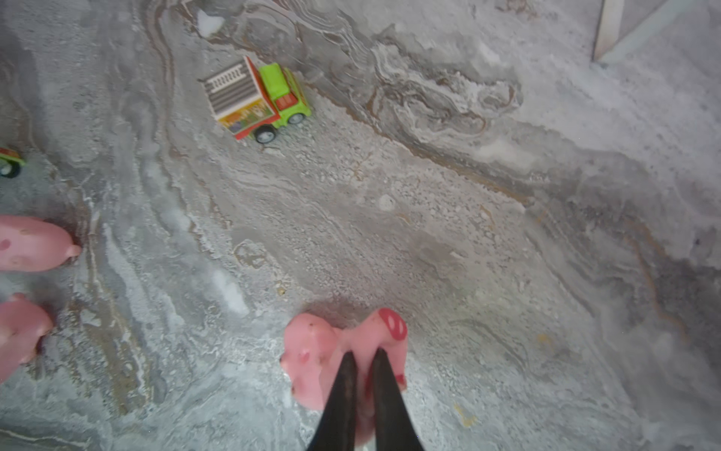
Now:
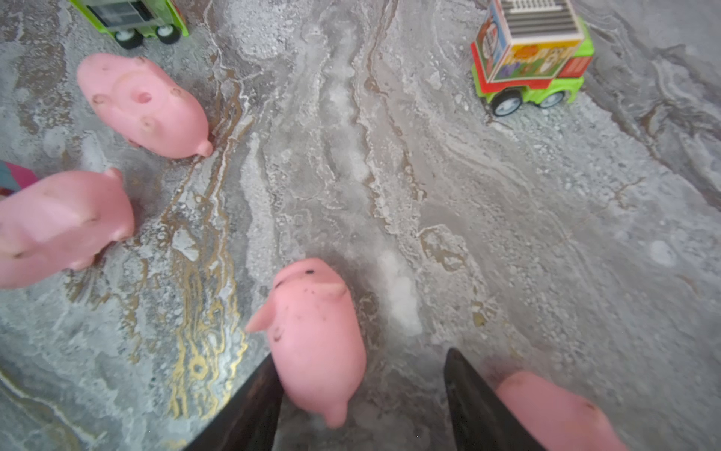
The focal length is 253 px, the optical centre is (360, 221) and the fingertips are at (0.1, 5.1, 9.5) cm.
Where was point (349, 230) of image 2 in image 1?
[189, 267]
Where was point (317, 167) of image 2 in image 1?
[155, 232]
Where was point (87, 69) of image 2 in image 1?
out of view
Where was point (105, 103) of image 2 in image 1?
out of view
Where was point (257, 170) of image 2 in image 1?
[116, 250]
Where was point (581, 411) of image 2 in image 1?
[308, 328]
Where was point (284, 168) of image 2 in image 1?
[134, 241]
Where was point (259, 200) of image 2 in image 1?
[125, 270]
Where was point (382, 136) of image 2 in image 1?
[192, 191]
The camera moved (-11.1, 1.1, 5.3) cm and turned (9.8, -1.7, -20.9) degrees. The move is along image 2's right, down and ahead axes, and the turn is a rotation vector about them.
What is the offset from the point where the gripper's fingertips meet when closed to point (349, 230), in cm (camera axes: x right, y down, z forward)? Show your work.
Match in image 1: (189, 267)
Lens distortion: small
Corrected for the turn = (189, 267) rotated by (-9.8, 1.7, 20.9) degrees = (183, 247)
Parallax in x = 183 - 349 = -166 px
Pixels from centre = 183 - 360 = -177 px
Depth = (focal length · move right - pixels from centre · move ahead) / parallax = (253 · (-11.1) - (-177) · 5.3) / (-166) = (-2808.3 - (-938.1)) / (-166) = -1870.2 / (-166) = 11.3 cm
Right of the camera = (x - centre x) · depth / focal length = (349 - 360) · 11.3 / 253 = -0.5 cm
Down from the camera = (y - centre y) · depth / focal length = (230 - 221) · 11.3 / 253 = 0.4 cm
Offset = (right, down, depth) - fingertips = (-0.5, 0.4, 11.3) - (0.1, 5.1, 9.5) = (-0.6, -4.7, 1.8) cm
Between the fingers? no
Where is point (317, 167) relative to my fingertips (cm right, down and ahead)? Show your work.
Match in image 1: (155, 232)
Lens distortion: small
Corrected for the turn = (155, 232) rotated by (-9.8, 1.7, 20.9) degrees = (169, 203)
Parallax in x = 169 - 317 = -148 px
Pixels from centre = 169 - 360 = -191 px
Depth = (focal length · move right - pixels from centre · move ahead) / parallax = (253 · (-11.1) - (-191) · 5.3) / (-148) = (-2808.3 - (-1012.3)) / (-148) = -1796 / (-148) = 12.1 cm
Right of the camera ≈ -2.1 cm
Down from the camera ≈ -2.4 cm
Offset = (right, down, depth) - fingertips = (-2.1, -2.4, 12.1) - (0.1, 5.1, 9.5) = (-2.2, -7.5, 2.6) cm
Between the fingers? no
